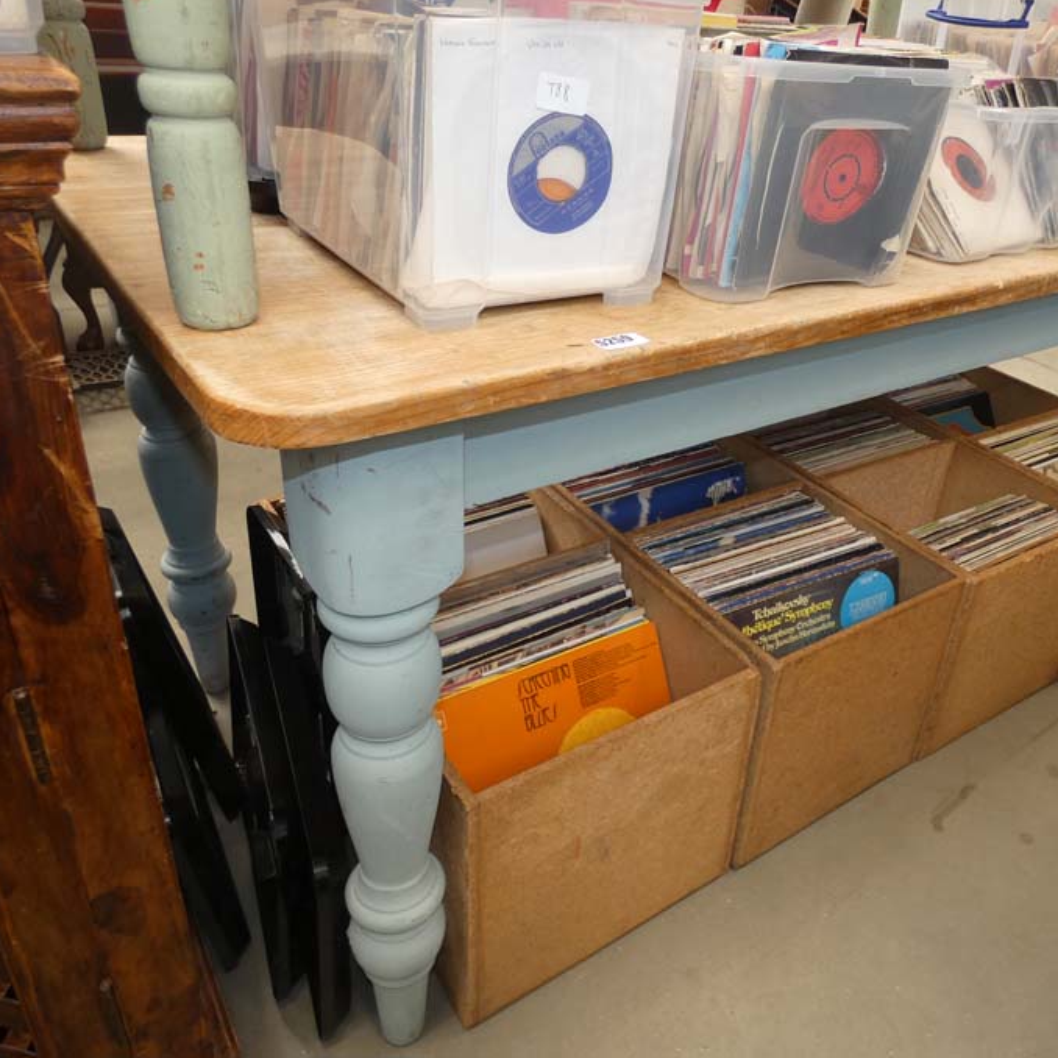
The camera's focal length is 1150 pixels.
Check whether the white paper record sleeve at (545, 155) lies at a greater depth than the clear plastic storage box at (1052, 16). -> No
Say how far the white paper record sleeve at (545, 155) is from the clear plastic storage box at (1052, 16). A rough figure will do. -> About 44 inches
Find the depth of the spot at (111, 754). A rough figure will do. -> About 31 inches
